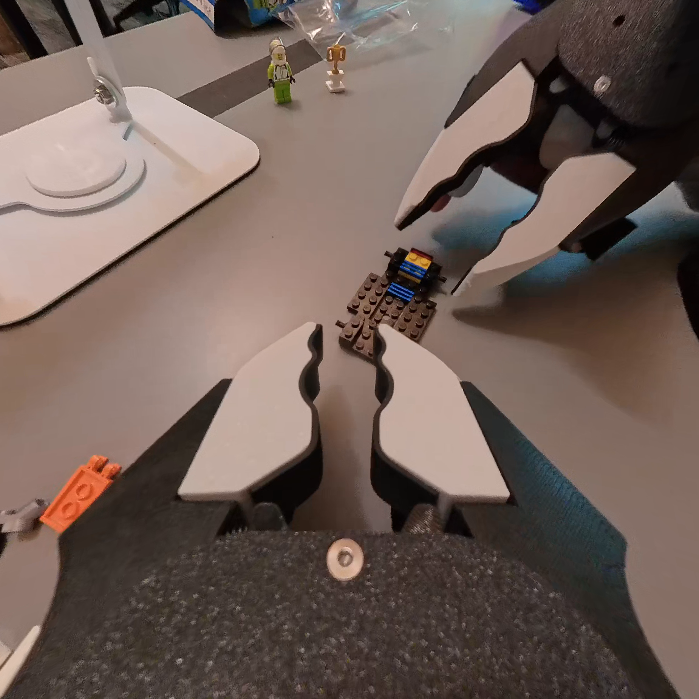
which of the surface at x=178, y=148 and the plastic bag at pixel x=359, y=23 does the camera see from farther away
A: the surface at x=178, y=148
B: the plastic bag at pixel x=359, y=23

B

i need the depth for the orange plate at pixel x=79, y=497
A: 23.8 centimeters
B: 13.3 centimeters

B

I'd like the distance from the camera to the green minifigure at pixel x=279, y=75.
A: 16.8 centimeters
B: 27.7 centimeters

B

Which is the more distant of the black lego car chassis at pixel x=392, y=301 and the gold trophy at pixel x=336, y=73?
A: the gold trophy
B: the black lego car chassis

A

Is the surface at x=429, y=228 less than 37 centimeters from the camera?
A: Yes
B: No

A

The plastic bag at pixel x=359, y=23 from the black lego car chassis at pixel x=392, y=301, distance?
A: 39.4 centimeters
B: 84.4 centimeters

A

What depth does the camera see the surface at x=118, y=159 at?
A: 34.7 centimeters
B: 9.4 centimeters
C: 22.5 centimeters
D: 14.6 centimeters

C

